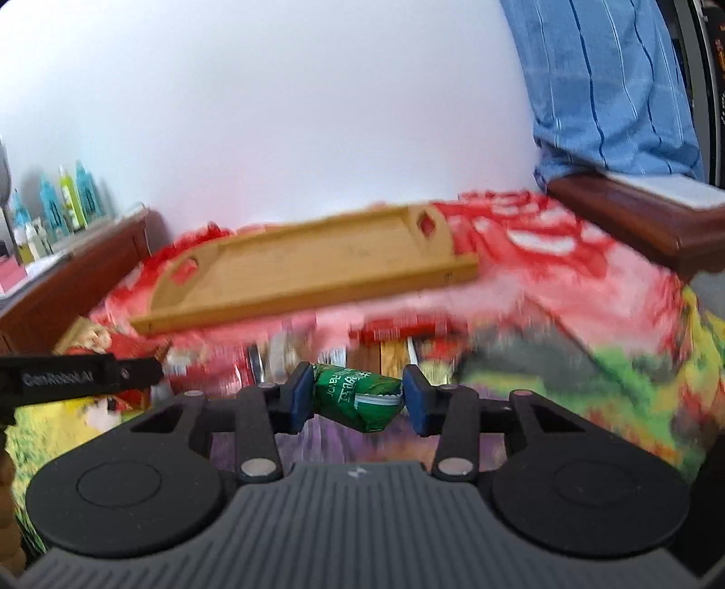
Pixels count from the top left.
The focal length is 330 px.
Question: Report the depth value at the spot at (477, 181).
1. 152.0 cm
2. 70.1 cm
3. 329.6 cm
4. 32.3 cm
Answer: 2. 70.1 cm

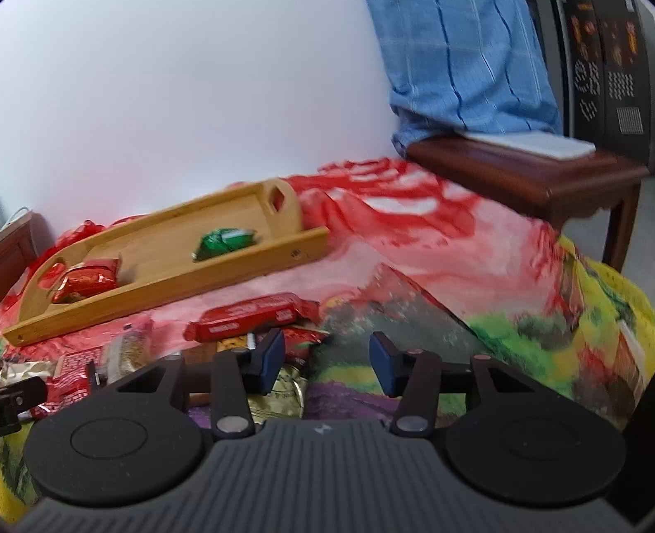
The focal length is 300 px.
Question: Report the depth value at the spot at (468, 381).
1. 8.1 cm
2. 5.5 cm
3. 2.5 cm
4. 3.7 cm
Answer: 1. 8.1 cm

